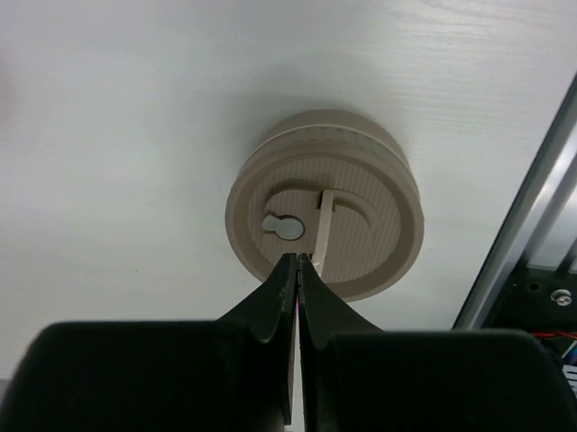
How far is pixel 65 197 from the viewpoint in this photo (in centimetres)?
29.9

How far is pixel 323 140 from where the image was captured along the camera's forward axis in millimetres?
178

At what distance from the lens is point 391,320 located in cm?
32.7

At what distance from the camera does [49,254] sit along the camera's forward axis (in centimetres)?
34.4

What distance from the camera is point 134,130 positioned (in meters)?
0.25

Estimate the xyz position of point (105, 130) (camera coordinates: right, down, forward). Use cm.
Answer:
(-13.7, -6.3, 25.6)

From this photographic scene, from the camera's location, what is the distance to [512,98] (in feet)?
0.67

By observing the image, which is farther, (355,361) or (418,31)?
(418,31)

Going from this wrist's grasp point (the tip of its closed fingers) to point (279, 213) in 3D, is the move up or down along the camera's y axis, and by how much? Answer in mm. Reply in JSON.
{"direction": "up", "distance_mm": 21}

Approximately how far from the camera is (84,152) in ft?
0.88

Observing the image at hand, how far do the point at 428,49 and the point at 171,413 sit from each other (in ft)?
0.72

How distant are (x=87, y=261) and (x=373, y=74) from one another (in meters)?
0.31

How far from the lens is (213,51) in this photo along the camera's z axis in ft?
0.70

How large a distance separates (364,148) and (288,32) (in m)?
0.08

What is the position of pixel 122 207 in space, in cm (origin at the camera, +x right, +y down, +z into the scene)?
(-14.4, -0.8, 29.6)

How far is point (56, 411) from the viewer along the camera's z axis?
29 mm

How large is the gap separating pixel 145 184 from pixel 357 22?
0.633ft

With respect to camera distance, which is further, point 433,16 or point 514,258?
point 514,258

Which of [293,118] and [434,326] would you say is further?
[434,326]

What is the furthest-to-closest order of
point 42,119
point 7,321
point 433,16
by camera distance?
point 7,321, point 42,119, point 433,16

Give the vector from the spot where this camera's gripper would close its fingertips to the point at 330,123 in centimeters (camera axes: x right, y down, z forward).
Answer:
(1.9, -7.0, 4.3)

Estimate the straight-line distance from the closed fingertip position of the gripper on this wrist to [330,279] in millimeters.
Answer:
82

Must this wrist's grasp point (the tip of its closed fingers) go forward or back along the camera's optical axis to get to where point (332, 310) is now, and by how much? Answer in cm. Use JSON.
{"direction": "back", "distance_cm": 6.4}

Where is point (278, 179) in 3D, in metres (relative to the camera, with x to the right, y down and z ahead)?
(-0.008, -0.020, 0.192)

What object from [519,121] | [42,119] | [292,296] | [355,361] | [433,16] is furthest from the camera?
[42,119]

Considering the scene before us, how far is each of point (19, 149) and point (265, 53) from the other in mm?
217

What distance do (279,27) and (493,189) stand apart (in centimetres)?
17.4
